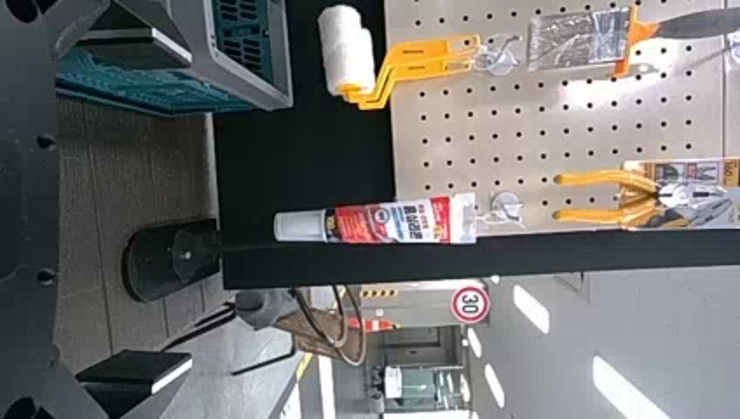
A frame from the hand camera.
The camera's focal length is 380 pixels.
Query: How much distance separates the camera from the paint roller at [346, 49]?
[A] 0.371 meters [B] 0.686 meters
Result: A
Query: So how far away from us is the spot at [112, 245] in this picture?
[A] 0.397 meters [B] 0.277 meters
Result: A
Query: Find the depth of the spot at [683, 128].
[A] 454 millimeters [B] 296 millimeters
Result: A
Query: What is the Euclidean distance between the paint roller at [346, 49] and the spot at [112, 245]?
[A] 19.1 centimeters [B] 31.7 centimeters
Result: B
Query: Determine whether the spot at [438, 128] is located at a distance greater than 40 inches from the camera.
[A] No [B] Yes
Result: A
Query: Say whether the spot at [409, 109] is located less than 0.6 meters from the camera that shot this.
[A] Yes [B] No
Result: A
